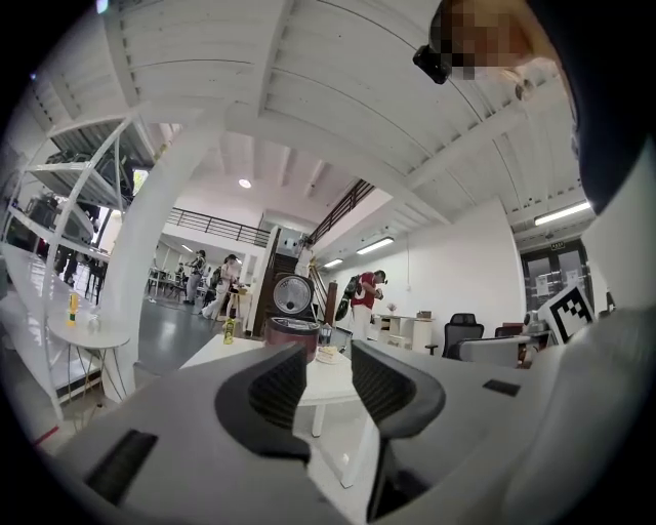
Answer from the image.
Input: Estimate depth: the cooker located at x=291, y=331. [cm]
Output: 58 centimetres
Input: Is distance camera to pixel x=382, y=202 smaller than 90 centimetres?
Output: no
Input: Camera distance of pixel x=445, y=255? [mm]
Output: 2315 millimetres
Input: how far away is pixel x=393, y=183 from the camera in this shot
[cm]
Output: 176 centimetres
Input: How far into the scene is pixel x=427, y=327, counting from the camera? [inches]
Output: 77 inches
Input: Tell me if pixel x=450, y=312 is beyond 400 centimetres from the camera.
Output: no
